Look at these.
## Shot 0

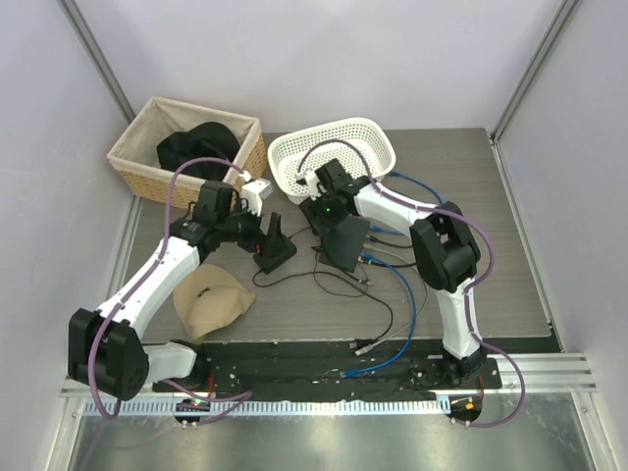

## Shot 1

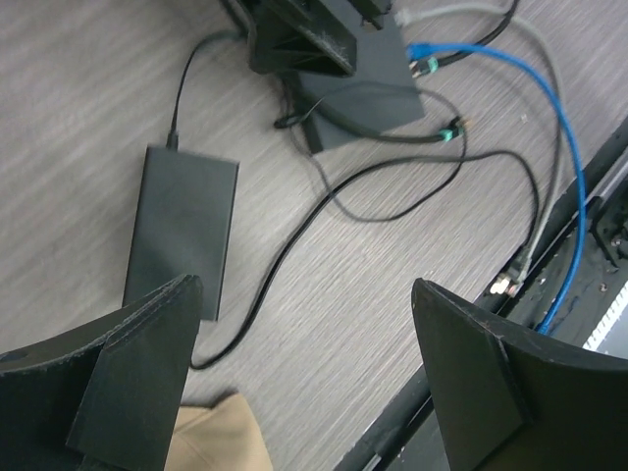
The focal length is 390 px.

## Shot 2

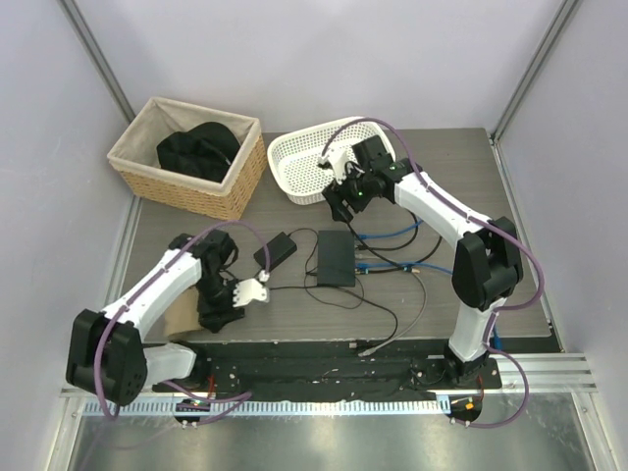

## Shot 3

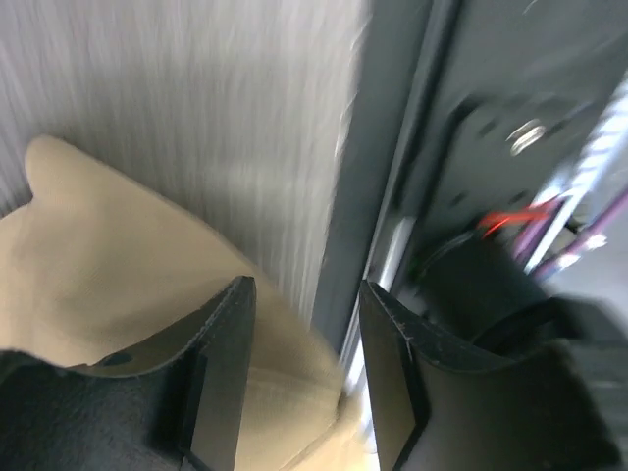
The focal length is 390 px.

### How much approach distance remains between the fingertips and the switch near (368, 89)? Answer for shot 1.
200 mm

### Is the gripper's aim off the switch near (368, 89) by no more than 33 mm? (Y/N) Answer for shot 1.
N

